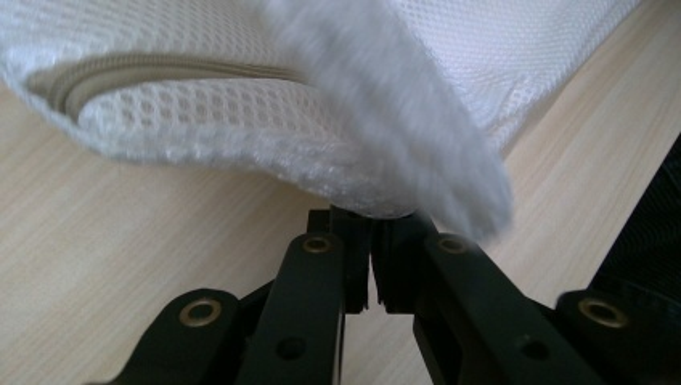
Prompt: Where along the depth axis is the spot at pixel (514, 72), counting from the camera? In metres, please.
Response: approx. 0.169 m

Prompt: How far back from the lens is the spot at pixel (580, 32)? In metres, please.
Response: approx. 0.186 m

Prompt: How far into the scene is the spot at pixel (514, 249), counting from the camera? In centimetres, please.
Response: approx. 15.7 cm

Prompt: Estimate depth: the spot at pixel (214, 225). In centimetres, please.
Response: approx. 14.7 cm

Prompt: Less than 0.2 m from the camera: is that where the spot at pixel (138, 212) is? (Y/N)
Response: Y

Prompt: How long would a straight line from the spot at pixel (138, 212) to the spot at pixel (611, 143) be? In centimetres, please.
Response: approx. 22.7 cm

